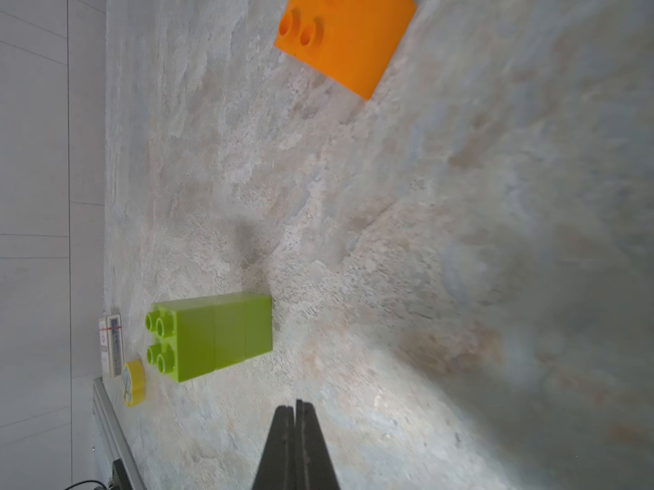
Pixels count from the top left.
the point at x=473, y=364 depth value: 3.9 in.
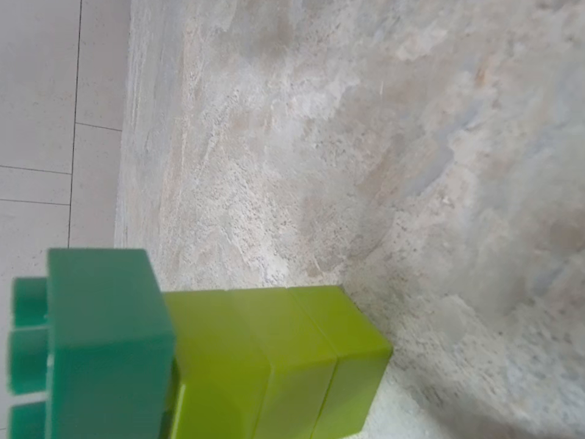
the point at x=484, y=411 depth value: 3.4 in.
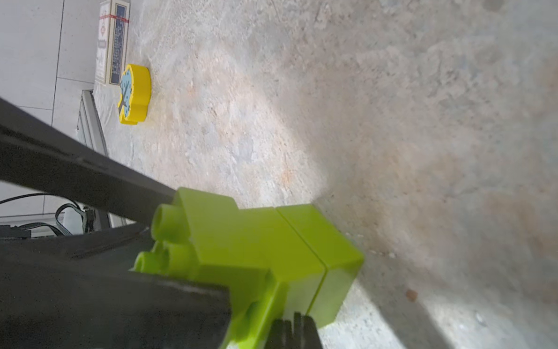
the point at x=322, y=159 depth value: 5.1 in.
